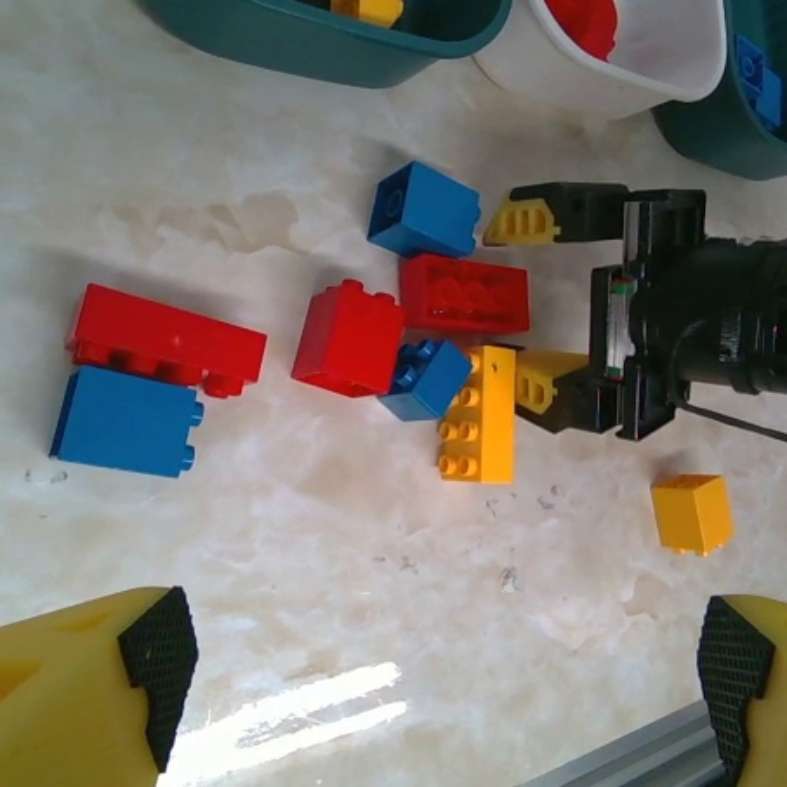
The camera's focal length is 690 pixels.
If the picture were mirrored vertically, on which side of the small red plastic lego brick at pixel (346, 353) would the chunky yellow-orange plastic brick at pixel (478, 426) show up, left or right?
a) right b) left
a
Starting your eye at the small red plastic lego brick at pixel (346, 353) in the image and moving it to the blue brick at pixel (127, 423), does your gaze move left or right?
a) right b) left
b
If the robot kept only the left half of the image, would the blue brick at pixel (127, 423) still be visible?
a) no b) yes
b
